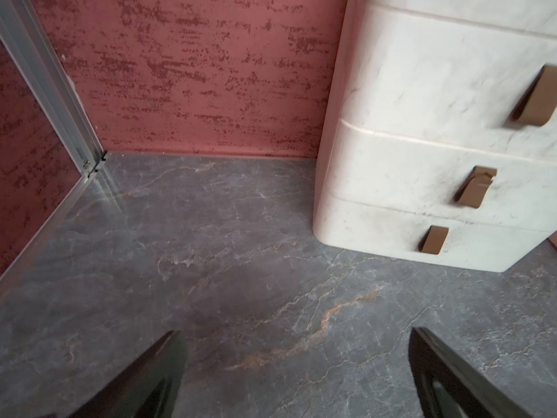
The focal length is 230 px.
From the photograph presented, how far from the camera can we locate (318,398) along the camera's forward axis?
7.70 inches

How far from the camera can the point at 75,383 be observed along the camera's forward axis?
0.200m

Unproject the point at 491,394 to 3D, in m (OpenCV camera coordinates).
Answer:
(0.056, 0.046, 0.057)

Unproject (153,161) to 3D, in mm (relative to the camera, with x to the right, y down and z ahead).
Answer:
(-203, -74, 403)

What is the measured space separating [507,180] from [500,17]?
0.132 meters

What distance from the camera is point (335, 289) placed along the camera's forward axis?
262 millimetres

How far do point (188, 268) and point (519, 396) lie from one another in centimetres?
34.6

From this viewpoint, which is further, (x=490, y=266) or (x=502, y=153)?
(x=490, y=266)

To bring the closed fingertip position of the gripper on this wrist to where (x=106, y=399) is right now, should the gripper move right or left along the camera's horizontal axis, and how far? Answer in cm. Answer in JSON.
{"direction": "left", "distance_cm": 5.4}

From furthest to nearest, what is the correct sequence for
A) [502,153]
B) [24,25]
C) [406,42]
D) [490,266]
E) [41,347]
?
[24,25] > [490,266] > [41,347] > [502,153] > [406,42]

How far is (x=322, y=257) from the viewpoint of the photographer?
0.954ft

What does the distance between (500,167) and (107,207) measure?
1.463 feet

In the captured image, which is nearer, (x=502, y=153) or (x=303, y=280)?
(x=502, y=153)

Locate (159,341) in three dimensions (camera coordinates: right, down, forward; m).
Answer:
(-0.043, 0.045, 0.089)

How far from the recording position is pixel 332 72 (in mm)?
368

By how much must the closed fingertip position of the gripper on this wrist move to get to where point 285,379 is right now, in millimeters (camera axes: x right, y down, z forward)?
(-1, 89, 109)

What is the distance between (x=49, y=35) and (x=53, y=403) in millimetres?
404

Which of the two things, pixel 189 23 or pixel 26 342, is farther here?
pixel 189 23

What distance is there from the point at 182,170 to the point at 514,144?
41.0cm

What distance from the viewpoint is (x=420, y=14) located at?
0.141m

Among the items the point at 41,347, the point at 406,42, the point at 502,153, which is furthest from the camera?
the point at 41,347

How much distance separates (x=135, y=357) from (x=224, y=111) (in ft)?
1.113

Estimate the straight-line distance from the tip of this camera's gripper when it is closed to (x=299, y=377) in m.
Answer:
0.141

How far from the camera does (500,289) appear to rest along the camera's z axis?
0.271 meters

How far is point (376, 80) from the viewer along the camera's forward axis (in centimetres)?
17.1

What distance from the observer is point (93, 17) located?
32.3 centimetres

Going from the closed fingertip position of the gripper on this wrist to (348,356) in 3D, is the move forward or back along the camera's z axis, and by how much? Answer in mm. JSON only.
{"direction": "forward", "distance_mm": 122}
